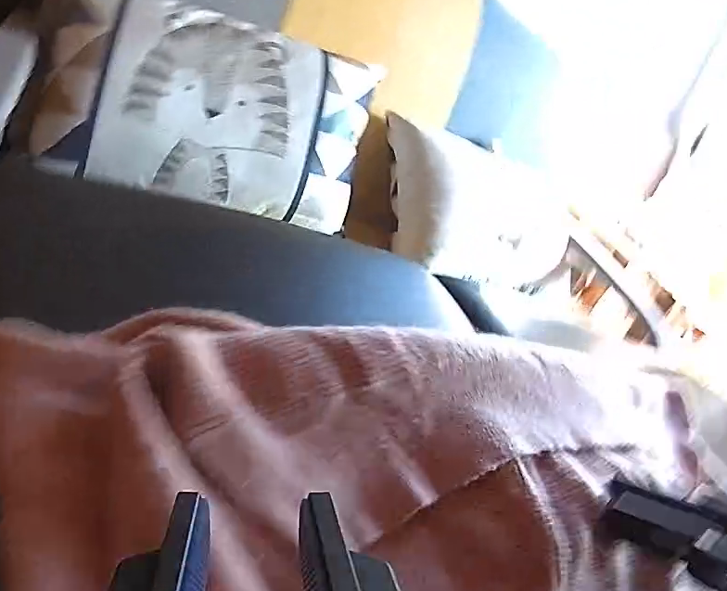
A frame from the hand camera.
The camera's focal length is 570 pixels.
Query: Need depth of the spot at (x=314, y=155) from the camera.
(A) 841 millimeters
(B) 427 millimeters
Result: (A)
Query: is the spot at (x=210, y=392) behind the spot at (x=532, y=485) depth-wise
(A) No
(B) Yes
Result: (A)
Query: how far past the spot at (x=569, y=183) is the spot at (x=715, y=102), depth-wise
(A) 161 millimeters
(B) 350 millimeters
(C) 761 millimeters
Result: (B)
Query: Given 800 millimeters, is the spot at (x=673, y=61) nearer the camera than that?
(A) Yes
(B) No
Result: (B)
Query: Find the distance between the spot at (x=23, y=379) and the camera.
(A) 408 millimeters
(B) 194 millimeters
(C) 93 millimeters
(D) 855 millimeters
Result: (B)
